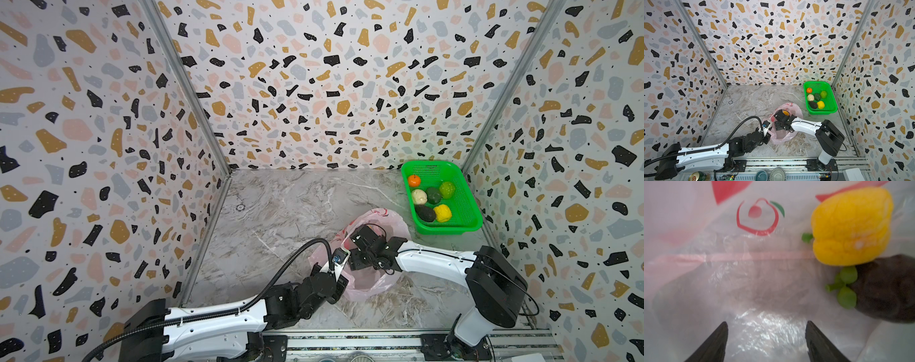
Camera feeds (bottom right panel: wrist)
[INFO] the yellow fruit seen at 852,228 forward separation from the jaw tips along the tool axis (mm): 21
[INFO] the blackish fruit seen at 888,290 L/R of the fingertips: right
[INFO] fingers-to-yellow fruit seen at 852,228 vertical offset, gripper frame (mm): 75 up
